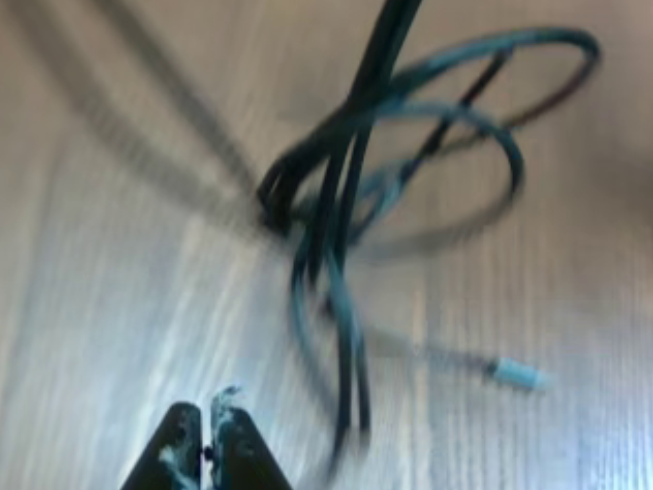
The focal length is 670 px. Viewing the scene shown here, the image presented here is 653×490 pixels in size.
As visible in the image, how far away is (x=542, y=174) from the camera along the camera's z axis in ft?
1.71

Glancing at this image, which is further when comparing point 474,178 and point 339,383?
point 474,178

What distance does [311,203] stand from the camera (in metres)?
0.49

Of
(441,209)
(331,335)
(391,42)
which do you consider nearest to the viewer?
(331,335)

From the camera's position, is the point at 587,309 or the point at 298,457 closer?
the point at 298,457

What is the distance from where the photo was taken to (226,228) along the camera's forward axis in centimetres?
47.8

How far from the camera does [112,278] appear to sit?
17.95 inches

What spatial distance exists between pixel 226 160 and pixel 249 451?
0.43 metres

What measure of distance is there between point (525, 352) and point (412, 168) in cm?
14.8

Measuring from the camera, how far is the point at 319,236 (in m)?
0.48

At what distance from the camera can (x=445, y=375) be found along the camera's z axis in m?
0.46

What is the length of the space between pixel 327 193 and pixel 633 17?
30.3cm

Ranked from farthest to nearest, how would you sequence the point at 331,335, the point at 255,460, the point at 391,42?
the point at 391,42, the point at 331,335, the point at 255,460

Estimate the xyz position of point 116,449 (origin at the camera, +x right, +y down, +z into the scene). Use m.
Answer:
(-0.133, 0.130, 0.419)

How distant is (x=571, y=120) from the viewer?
54.1 centimetres

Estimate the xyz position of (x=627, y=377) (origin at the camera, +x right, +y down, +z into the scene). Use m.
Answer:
(0.192, 0.085, 0.477)

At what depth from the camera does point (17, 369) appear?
427mm

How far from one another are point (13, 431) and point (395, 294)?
0.27 meters

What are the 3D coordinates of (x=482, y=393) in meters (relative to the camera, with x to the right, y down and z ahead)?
(0.098, 0.095, 0.461)

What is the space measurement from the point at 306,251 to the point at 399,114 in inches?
5.09

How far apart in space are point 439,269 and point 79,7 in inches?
14.11

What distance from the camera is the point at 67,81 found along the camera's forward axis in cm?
50.4

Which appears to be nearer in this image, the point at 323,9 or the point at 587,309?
the point at 587,309
